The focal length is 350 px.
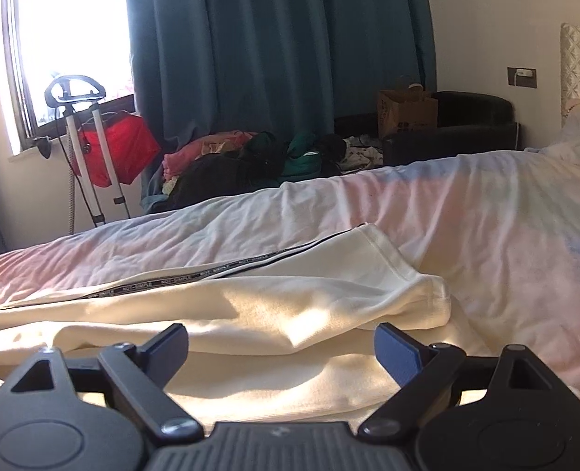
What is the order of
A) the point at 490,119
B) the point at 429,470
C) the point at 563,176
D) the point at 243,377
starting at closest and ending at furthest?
the point at 429,470
the point at 243,377
the point at 563,176
the point at 490,119

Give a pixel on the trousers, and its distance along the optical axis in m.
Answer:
(276, 302), 0.353 m

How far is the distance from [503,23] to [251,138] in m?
1.313

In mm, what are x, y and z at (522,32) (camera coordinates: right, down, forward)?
(980, -867, 1019)

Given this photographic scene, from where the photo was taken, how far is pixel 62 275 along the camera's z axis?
20.90 inches

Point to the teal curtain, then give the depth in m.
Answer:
(276, 42), 1.500 m

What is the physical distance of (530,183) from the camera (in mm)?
604

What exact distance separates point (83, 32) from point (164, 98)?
69.5 centimetres

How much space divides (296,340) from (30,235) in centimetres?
195.6

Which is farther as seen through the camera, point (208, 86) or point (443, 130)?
point (208, 86)

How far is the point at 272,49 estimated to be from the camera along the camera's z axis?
151.1cm

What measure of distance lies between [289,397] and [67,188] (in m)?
1.788

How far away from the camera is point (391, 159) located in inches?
44.88

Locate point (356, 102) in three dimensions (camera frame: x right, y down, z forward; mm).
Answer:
(349, -701, 1706)

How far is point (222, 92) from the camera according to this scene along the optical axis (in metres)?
1.544

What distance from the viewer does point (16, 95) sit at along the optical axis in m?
1.378

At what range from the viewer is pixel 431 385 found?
0.070m

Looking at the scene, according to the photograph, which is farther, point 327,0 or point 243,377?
point 327,0

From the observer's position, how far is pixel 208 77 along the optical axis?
146.9cm
